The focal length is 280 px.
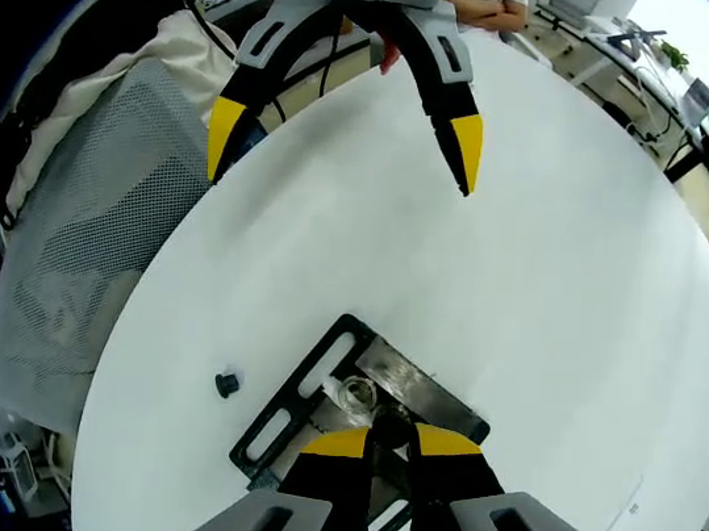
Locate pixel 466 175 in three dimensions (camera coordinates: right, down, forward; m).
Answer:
(0.063, -0.053, 0.146)

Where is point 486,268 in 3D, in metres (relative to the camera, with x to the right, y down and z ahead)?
(0.102, 0.001, 0.200)

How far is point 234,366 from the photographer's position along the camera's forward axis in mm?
191

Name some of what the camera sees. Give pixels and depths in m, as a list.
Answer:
- vial [361,392]: 0.137 m
- vise [295,415]: 0.171 m

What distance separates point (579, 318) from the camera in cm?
18.0

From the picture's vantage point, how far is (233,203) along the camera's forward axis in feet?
0.773

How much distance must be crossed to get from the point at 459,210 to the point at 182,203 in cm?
27.4

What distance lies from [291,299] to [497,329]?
0.157 meters

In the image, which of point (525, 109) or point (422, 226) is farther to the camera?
point (525, 109)

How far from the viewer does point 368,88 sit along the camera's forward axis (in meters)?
0.273

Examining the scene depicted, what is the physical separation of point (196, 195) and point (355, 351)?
234mm

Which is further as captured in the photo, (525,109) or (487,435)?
(525,109)

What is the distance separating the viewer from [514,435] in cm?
15.7

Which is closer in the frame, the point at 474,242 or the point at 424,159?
the point at 474,242

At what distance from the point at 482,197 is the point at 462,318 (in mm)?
108

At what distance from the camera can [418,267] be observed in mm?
204

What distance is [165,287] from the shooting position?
0.713 ft

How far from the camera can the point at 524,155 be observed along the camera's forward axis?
0.234 m
